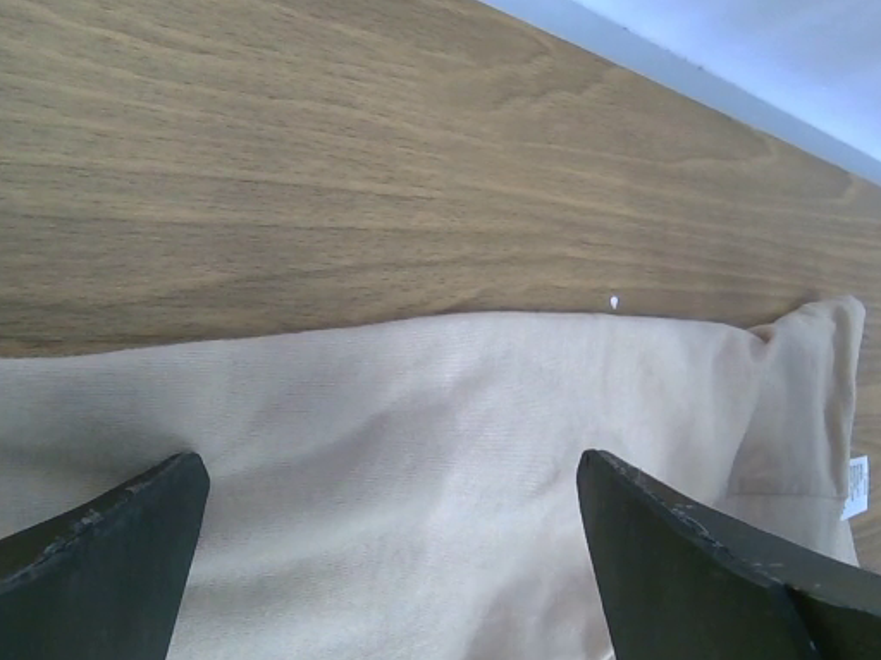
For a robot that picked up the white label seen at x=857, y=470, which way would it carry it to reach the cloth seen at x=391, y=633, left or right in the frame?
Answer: Left.
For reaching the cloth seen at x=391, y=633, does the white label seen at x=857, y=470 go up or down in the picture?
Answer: Down.
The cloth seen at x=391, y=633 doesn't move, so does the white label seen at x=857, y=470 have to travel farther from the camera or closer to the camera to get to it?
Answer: Closer.
